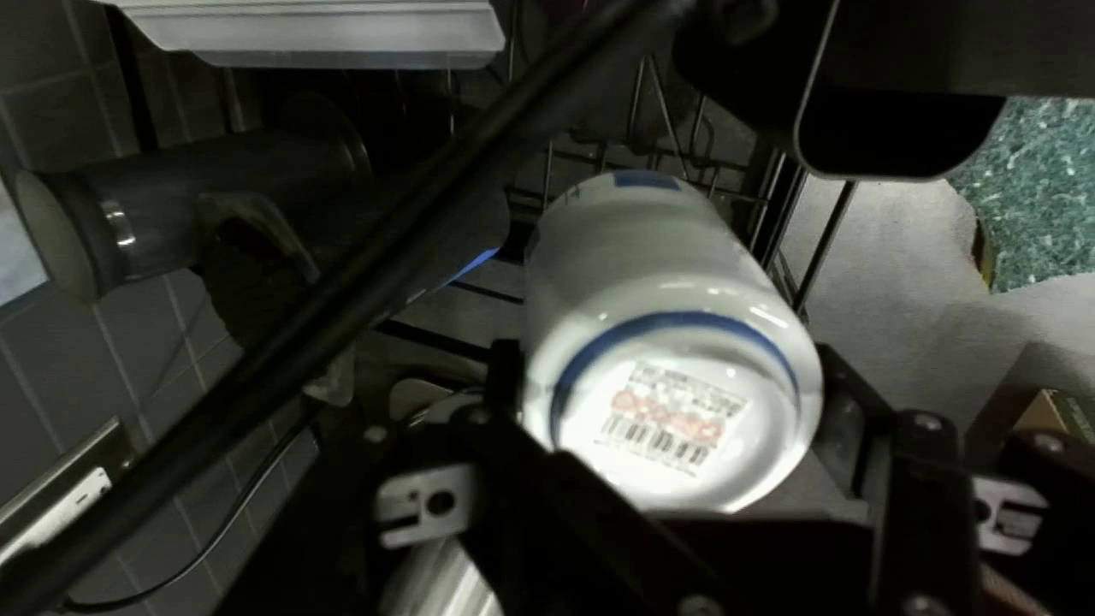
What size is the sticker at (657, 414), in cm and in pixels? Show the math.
True span ≈ 2.8 cm
Endpoints: (612, 396), (720, 441)
Span in pixels = sqrt((720 - 612)^2 + (441 - 396)^2) = 117 px
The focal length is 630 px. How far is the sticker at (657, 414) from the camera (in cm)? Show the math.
Distance = focal length * true span / span in pixels = 630 * 2.8 / 117 = 15.1 cm
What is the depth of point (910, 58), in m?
0.162
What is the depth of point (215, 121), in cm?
40.0
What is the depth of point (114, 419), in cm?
38.4
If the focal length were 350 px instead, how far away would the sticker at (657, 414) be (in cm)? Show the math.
Distance = focal length * true span / span in pixels = 350 * 2.8 / 117 = 8.4 cm
